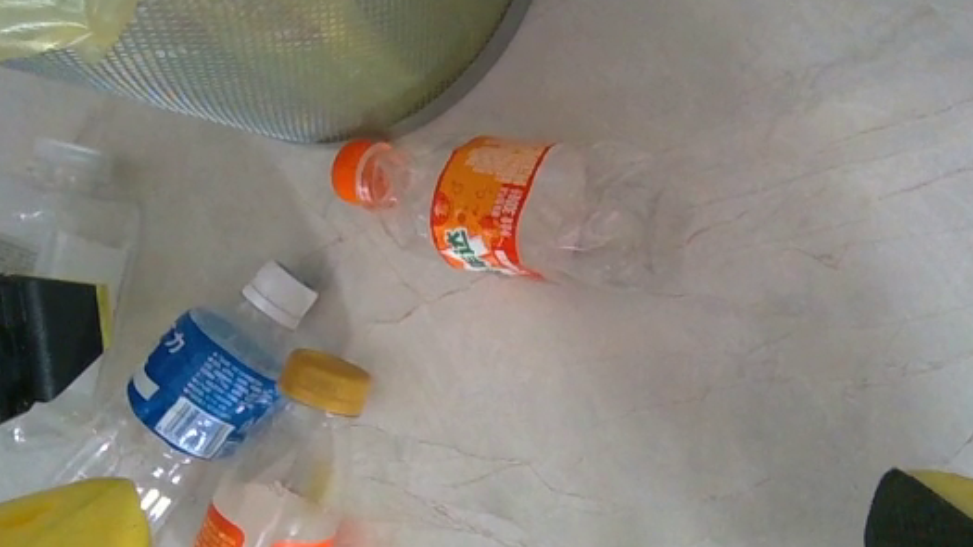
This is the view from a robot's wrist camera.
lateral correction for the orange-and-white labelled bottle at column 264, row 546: left
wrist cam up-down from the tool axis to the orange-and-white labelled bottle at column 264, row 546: down: 0.18m
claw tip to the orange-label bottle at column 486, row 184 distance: 0.20m
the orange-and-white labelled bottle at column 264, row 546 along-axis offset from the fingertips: 0.15m
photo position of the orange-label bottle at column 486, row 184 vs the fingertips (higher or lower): higher
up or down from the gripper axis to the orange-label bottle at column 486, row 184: down
